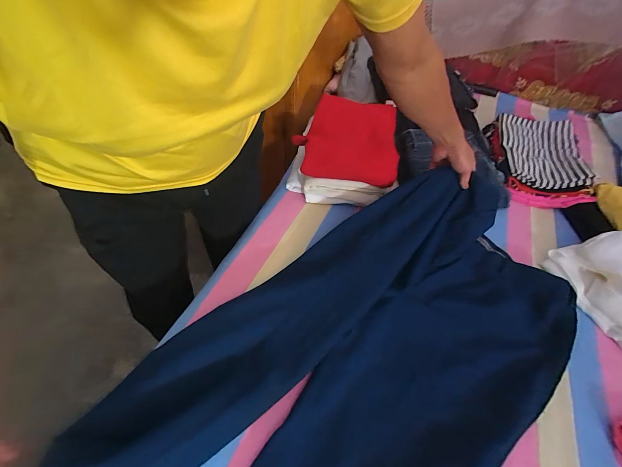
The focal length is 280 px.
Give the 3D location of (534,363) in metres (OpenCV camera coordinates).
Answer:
(0.367, 0.214, 0.459)

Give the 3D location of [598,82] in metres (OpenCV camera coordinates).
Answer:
(0.820, -0.430, 0.795)

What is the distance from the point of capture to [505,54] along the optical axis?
83.6cm

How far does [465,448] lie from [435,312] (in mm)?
194

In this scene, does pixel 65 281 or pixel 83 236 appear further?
pixel 65 281

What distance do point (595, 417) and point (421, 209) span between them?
41.0 centimetres

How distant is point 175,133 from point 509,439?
1.858 feet

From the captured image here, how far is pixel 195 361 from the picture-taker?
415mm

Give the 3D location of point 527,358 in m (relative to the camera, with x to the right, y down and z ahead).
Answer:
(0.360, 0.207, 0.464)

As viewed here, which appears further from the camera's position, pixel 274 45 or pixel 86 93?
pixel 274 45

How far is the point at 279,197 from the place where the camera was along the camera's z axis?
0.637 meters

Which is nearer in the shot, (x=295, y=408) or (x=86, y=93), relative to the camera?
(x=86, y=93)

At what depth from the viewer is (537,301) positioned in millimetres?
524

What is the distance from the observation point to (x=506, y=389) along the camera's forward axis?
0.434 meters

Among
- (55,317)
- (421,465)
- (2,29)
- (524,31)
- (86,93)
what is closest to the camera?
(2,29)

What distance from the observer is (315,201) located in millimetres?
621

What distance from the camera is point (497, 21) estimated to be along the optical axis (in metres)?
0.780

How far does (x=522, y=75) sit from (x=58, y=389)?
5.788 feet

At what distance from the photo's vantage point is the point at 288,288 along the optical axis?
19.07 inches

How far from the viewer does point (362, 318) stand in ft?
1.519

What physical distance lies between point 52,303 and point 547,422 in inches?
53.90

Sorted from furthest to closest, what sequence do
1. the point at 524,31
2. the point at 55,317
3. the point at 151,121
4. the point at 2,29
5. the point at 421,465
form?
the point at 55,317
the point at 524,31
the point at 421,465
the point at 151,121
the point at 2,29

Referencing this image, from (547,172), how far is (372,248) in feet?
1.711
